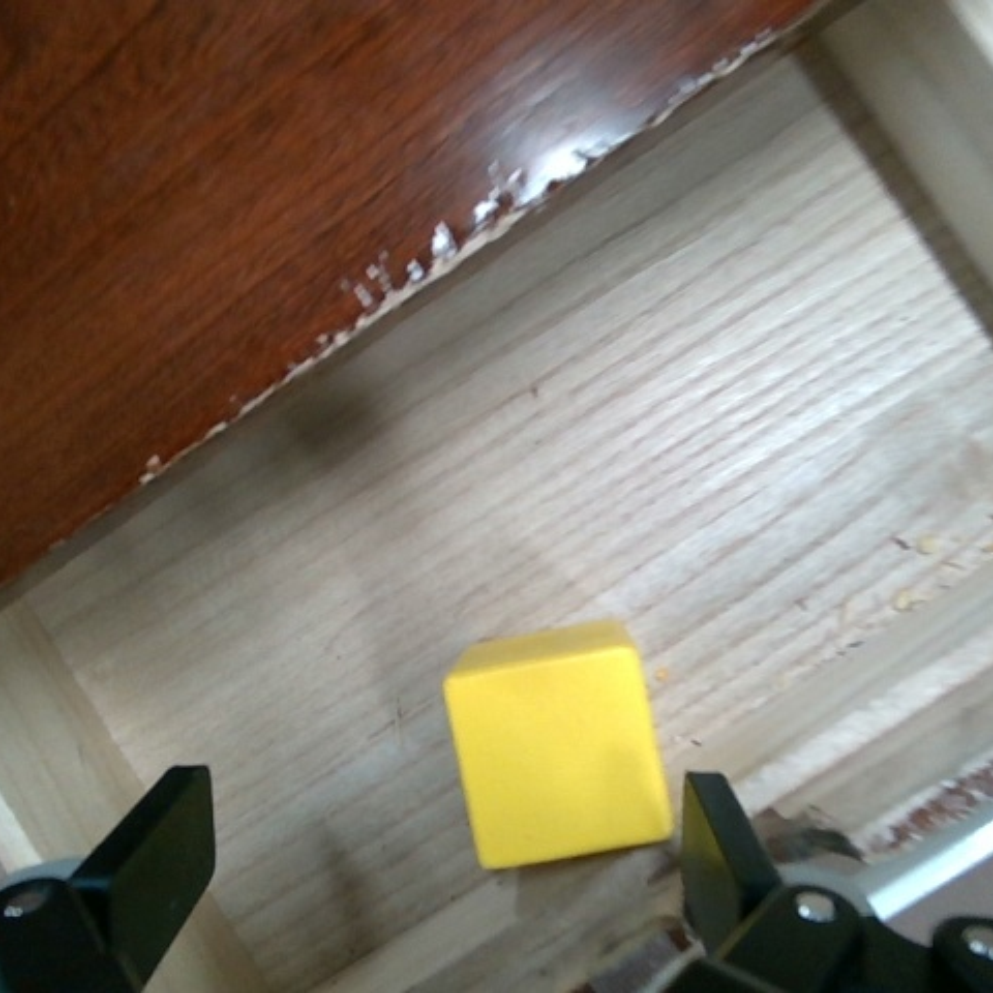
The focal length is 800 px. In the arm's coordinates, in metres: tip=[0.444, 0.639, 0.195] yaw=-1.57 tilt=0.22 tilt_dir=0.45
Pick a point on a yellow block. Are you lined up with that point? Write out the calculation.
Yellow block: pixel (559, 764)
Where the gripper would land: (477, 752)
Gap right in the picture ~ 0.020 m
Gap up in the picture ~ -0.003 m
Picture right, in the arm's axes = (cos(yaw), sin(yaw)) = (cos(-1.57), sin(-1.57)) = (0.001, -1.000)
Picture up, in the arm's axes = (-sin(yaw), cos(yaw)) = (1.000, 0.001)
Move = gap right * picture right + gap up * picture up = 0.020 * (0.001, -1.000) + (-0.003) * (1.000, 0.001) = (-0.003, -0.020) m
New position = tip + move = (0.444, 0.639) + (-0.003, -0.020) = (0.441, 0.619) m
Distance to move = sqrt((-0.003)**2 + (-0.020)**2) = 0.02022 m
Lined up (within 0.02 m)? 0.02022 >= 0.02, so no
